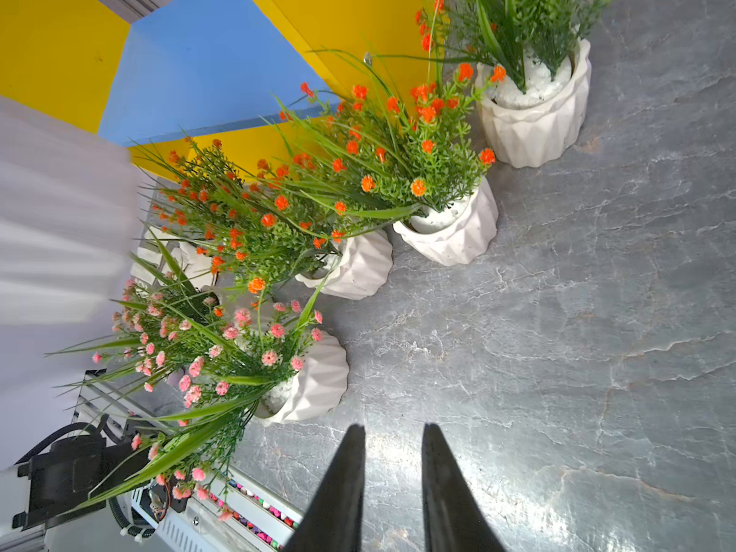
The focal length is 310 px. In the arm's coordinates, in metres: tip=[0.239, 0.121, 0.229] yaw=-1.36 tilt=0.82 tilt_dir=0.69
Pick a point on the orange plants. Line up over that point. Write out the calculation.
Orange plants: pixel (448, 230)
Where the gripper would land: (496, 383)
Offset right in the image: about -0.016 m
Offset up in the image: about 0.115 m
Image right, in the arm's axes = (cos(yaw), sin(yaw)) = (cos(-1.36), sin(-1.36)) = (0.209, -0.978)
Image up, in the arm's axes = (-sin(yaw), cos(yaw)) = (0.978, 0.209)
Move = offset right * image right + offset up * image up = -0.016 * (0.209, -0.978) + 0.115 * (0.978, 0.209) = (0.109, 0.040) m
New position = tip + move = (0.239, 0.121) + (0.109, 0.040) = (0.348, 0.161) m
Distance to move = sqrt(0.109^2 + 0.040^2) = 0.116 m
Lined up already (within 0.02 m)? 0.116 >= 0.02, so no
